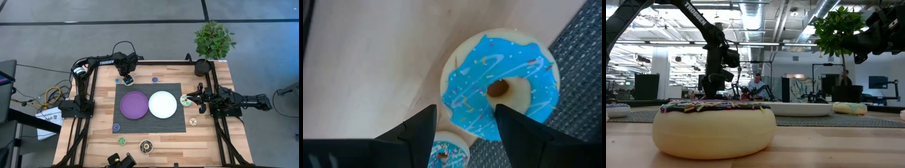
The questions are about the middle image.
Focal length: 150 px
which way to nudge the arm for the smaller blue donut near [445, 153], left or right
left

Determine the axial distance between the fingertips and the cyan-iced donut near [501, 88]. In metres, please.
roughly 0.015 m

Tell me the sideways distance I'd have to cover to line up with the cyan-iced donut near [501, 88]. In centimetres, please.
right: 2.8 cm

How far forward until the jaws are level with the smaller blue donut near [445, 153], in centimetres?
roughly 0.7 cm

